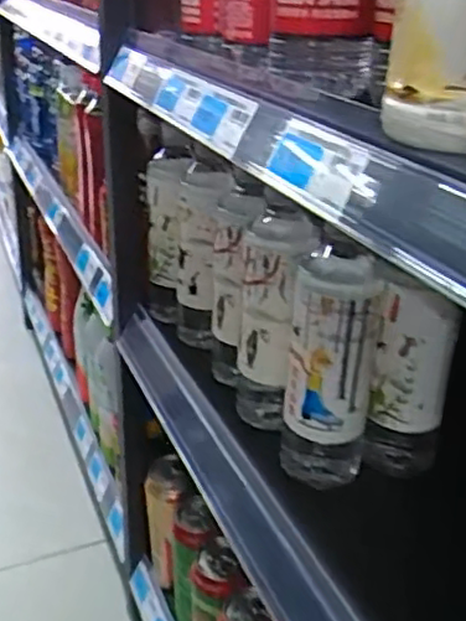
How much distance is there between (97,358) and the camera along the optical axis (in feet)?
3.358

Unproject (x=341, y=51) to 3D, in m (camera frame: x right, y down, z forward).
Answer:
(0.061, -0.146, 0.389)

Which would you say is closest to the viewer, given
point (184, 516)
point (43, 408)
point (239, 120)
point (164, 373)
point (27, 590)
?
point (239, 120)

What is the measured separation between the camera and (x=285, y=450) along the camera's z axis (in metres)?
0.581

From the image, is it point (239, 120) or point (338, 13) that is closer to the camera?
point (338, 13)

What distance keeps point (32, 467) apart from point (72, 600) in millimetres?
270

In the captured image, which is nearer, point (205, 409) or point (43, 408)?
point (205, 409)

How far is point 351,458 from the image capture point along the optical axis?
0.576m

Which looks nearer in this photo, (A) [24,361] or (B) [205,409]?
(B) [205,409]

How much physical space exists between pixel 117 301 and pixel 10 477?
22.76 inches

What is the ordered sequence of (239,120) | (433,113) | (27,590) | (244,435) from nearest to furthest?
(433,113), (239,120), (244,435), (27,590)

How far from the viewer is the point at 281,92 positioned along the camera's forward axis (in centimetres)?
41.7

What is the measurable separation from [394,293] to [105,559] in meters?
0.757

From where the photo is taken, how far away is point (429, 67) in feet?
1.008

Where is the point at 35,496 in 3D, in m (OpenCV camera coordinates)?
(-0.324, 0.299, 1.195)

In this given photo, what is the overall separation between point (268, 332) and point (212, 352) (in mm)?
160

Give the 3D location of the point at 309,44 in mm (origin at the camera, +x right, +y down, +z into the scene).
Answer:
(44, -155, 399)

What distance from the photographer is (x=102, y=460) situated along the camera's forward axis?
1.095m

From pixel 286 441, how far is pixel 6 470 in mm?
816

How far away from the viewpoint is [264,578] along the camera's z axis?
0.533m

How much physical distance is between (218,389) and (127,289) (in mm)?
222

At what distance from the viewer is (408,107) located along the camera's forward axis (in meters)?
0.316

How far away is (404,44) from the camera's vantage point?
31.6cm
